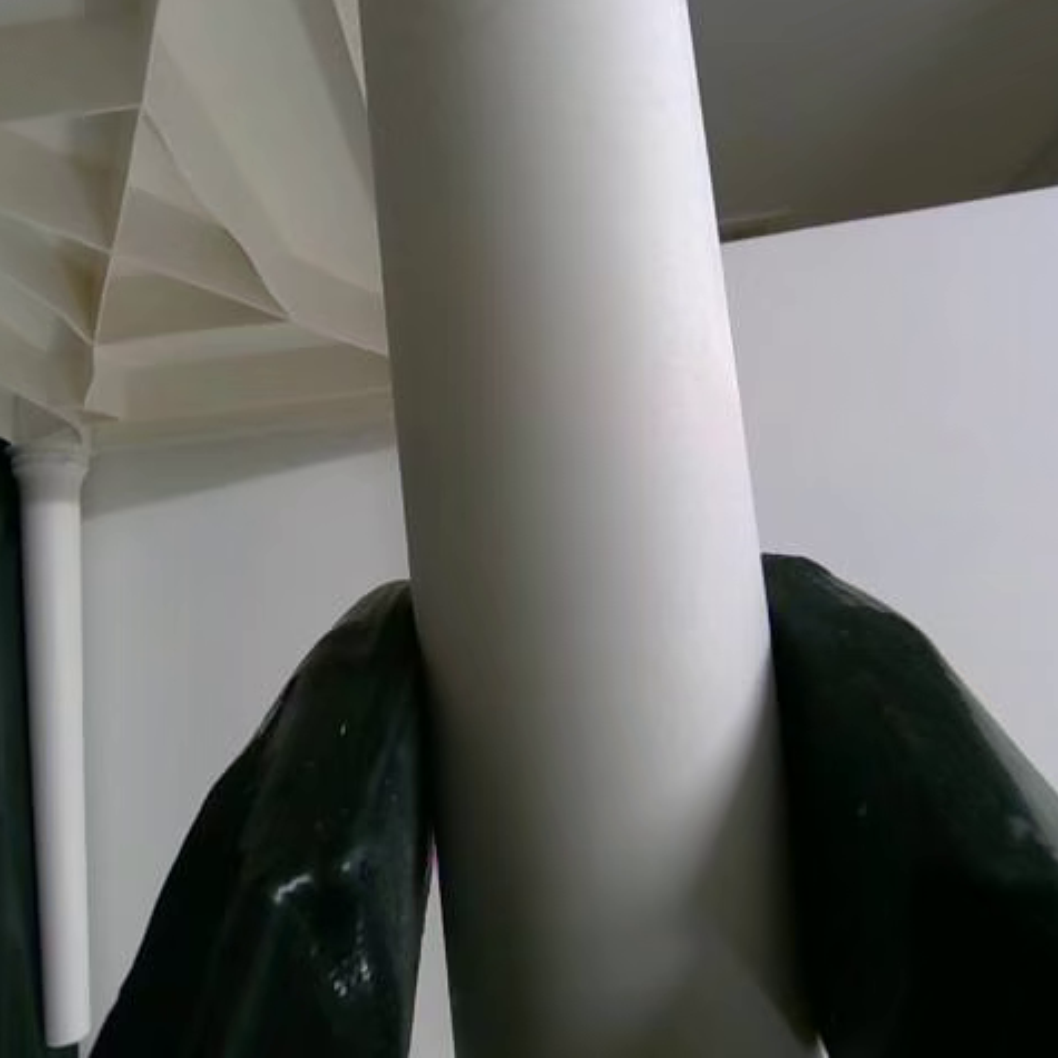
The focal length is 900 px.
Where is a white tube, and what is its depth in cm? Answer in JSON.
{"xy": [586, 578], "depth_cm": 7.1}
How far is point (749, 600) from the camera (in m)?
0.074
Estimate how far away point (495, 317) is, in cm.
7.4
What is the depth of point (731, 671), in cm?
7.1
